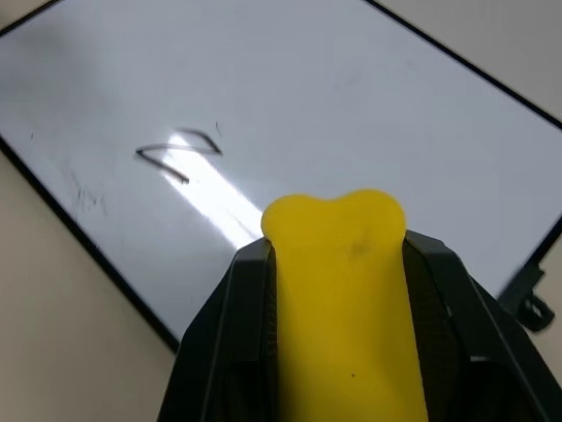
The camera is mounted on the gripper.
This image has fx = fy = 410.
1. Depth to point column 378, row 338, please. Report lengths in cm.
8.4 cm.
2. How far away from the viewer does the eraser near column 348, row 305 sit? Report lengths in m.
It's roughly 0.088 m from the lens.
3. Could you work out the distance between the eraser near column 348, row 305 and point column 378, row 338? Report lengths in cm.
Roughly 0.9 cm in a straight line.
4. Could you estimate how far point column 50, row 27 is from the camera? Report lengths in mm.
220 mm.
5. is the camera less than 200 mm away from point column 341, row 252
Yes.
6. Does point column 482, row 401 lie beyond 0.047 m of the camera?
Yes.
